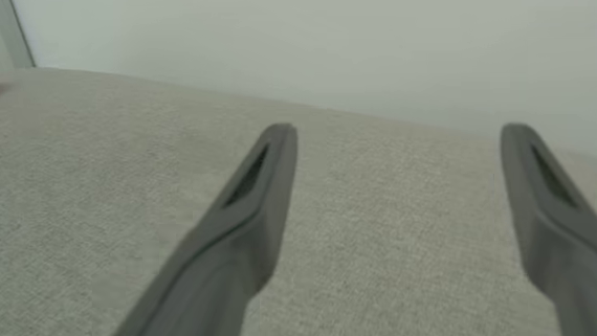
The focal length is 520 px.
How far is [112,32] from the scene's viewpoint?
0.820 m

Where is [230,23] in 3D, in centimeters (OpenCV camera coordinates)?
(-8.8, -18.9, 67.1)

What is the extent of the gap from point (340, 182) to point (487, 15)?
28.1cm

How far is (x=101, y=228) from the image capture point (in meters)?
0.288

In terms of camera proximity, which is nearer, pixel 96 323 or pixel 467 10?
pixel 96 323

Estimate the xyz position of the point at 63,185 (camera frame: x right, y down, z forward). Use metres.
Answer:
(-0.139, 0.009, 0.335)

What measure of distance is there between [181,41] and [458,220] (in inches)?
22.90

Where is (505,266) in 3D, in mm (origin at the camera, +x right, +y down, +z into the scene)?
(91, 44, 221)

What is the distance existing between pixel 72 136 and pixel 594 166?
0.364 meters

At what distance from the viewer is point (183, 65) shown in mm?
762

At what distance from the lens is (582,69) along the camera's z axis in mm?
439

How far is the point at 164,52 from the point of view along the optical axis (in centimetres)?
77.3

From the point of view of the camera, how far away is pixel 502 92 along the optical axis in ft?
1.630

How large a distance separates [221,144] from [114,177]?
6.8 cm

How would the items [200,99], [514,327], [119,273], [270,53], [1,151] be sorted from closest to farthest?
[514,327], [119,273], [1,151], [200,99], [270,53]

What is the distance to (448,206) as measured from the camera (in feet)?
0.875

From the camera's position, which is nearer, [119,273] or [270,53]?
[119,273]

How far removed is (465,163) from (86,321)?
21.4 cm

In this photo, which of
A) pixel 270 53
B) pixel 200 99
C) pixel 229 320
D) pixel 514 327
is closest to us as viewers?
pixel 229 320

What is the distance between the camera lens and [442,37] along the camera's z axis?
507 mm

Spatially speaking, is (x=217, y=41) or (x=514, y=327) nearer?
(x=514, y=327)

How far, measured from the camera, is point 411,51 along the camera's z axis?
0.537 meters

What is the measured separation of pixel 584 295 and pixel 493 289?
15.3 centimetres
